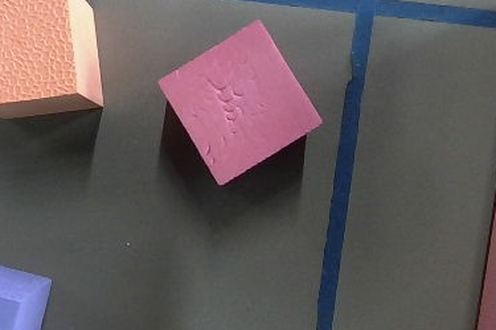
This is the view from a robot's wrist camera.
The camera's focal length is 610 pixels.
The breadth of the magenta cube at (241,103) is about 5.9 centimeters.
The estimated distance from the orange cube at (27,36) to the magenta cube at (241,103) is 11.3 centimeters.
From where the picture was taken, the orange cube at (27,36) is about 31.0 centimeters away.
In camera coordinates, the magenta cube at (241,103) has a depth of 30.2 centimeters.
